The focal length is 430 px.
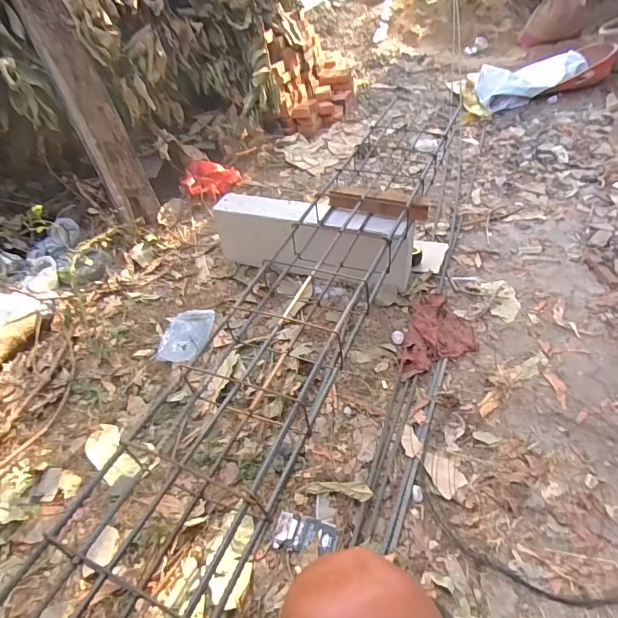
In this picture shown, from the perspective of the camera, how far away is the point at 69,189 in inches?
57.55

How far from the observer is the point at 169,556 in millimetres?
759

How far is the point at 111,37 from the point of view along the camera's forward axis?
1.28 metres

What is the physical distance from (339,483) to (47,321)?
87.9cm

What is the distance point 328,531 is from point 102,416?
1.940 feet

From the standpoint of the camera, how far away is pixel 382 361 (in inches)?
40.90

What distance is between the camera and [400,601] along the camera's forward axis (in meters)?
0.30

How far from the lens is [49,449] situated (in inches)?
36.76

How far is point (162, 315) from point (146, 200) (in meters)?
0.48

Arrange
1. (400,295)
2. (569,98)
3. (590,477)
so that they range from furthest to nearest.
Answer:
1. (569,98)
2. (400,295)
3. (590,477)

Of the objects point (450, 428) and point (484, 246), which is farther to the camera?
point (484, 246)

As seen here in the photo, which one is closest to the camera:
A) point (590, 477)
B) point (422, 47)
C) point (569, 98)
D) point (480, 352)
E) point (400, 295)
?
point (590, 477)

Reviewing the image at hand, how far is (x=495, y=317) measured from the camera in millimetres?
1120

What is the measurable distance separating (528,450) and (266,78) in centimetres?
151.7

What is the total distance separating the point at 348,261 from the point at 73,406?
738mm

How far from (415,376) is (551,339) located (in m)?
0.36

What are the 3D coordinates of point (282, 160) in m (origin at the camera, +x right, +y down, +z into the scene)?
(-0.106, -0.586, 1.704)

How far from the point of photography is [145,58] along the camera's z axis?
138.4cm

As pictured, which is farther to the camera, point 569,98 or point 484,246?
point 569,98

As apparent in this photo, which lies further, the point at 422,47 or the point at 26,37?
the point at 422,47

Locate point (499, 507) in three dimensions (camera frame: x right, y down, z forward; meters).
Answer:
(0.348, 0.362, 0.788)

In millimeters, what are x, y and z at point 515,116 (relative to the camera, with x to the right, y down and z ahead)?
(913, -850, 1905)

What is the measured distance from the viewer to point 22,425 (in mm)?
966
